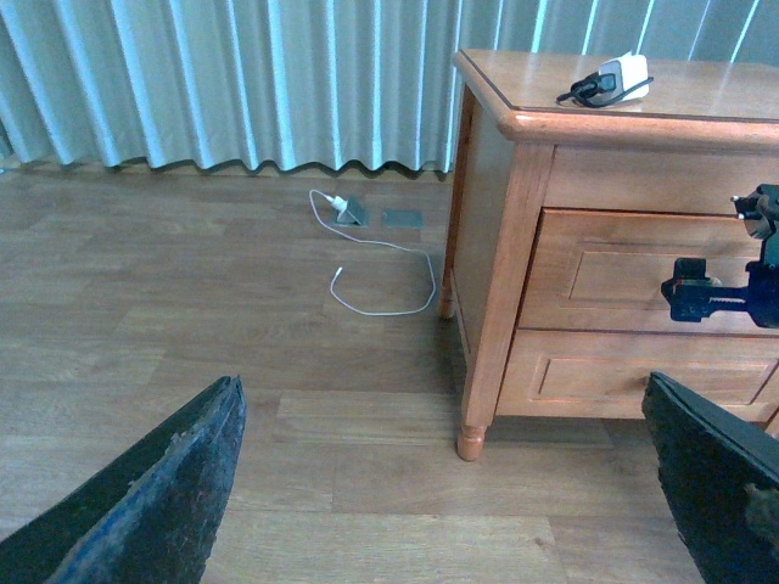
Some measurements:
Prompt: How far would my fingertips travel in a straight line to get to the nightstand at (683, 121)? Write numbers in words.
Response: Forty-four centimetres

Prompt: Guess how far the charger at (616, 80) is from the lens. Write numbers in words.
Response: Forty-three centimetres

Prompt: So is the charger at (616, 80) left of the fingers, or right of them?
Response: Right

